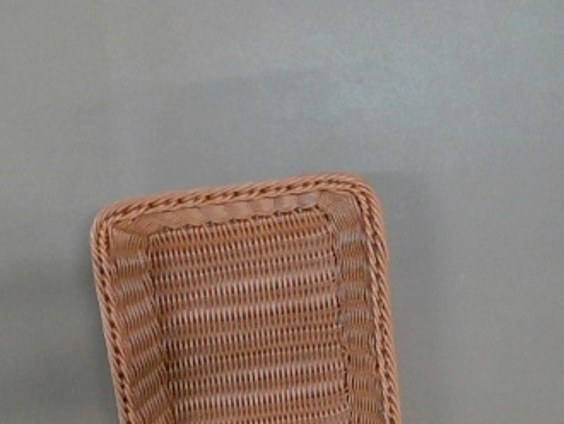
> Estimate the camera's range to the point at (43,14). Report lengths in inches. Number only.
23.5
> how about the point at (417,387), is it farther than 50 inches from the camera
No
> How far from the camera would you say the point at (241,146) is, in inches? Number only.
23.9
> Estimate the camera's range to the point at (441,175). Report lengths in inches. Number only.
24.1
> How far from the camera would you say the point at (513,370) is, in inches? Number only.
24.7
